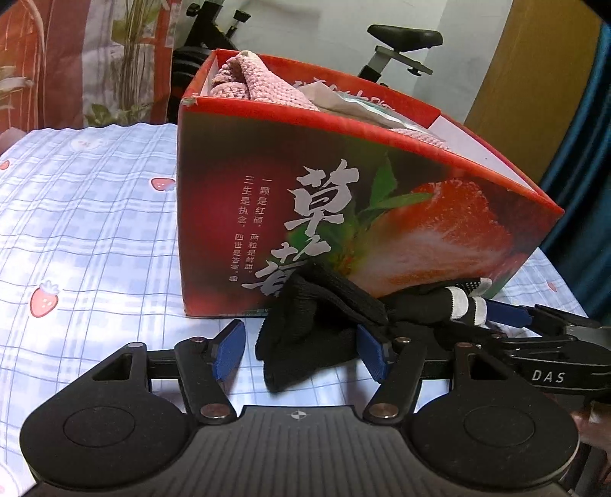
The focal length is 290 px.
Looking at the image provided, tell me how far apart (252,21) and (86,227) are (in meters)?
1.152

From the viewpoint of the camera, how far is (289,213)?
12.0 centimetres

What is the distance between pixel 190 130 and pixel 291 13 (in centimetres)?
119.8

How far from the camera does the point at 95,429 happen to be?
0.142ft

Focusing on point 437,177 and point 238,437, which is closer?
point 238,437

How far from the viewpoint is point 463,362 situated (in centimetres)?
7.7

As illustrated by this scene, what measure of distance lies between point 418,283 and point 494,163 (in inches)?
7.61

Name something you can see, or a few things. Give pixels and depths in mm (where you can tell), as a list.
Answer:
- box (344, 214): 127 mm
- wooden door (535, 77)

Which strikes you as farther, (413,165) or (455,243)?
(455,243)

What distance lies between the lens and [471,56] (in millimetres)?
626

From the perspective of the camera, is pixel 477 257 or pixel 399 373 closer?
pixel 399 373

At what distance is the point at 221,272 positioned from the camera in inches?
5.46

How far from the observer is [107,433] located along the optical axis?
43 mm

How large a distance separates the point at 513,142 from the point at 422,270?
69.8cm

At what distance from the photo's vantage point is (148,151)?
0.953ft

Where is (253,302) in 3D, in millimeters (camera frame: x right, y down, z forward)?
(-26, 25, 161)

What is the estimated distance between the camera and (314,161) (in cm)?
10.5

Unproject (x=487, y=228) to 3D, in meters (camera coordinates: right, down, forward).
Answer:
(0.125, -0.020, 0.160)
